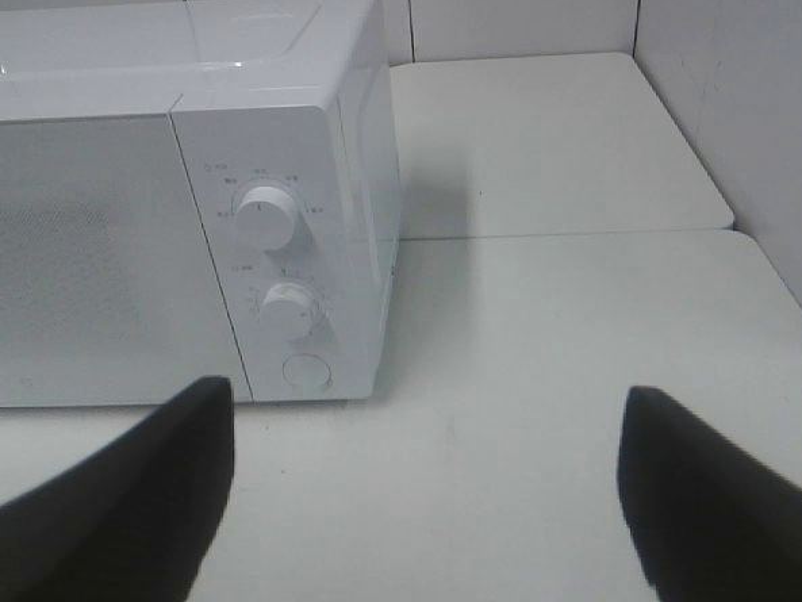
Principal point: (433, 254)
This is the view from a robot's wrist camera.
**Question:** Position of the round button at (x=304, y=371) w.r.t. the fingertips, camera axes x right, y down, z forward, in centimeters.
**Answer:** -9.4, 5.6, 37.5

**Question:** Identify the numbered dial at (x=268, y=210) and give its position relative to the camera as x, y, z in centimeters, using the axes x right, y down, z forward.
**Answer:** -9.8, -2.5, 40.2

